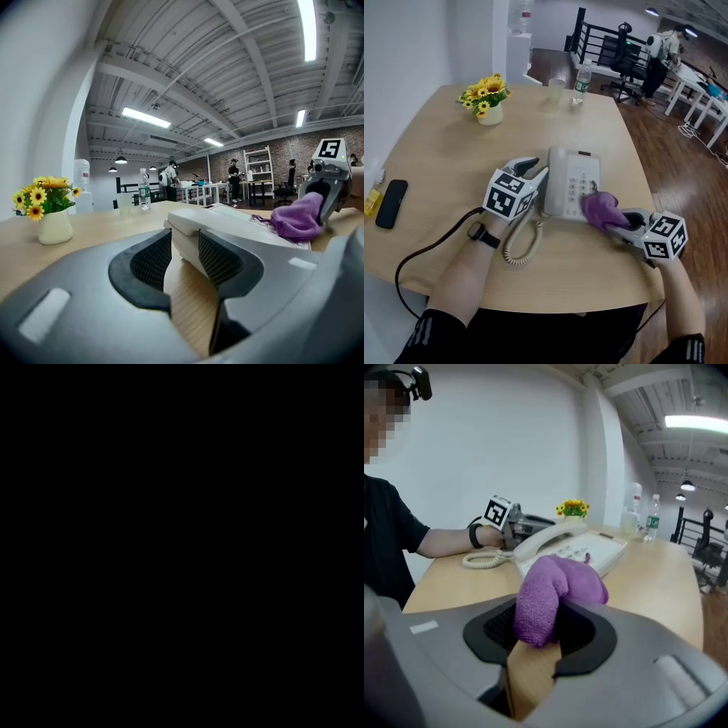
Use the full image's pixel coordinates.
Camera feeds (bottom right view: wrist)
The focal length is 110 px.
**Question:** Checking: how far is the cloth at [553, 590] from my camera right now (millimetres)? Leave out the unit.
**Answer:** 84

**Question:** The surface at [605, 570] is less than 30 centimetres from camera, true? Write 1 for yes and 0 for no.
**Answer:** 1

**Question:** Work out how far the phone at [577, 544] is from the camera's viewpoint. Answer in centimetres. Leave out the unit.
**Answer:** 23.5

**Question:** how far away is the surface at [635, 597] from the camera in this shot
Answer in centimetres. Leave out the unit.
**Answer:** 15.0

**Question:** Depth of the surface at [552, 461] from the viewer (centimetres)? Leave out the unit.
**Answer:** 87.0

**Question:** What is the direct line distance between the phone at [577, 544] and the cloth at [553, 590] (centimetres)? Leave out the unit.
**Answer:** 16.9

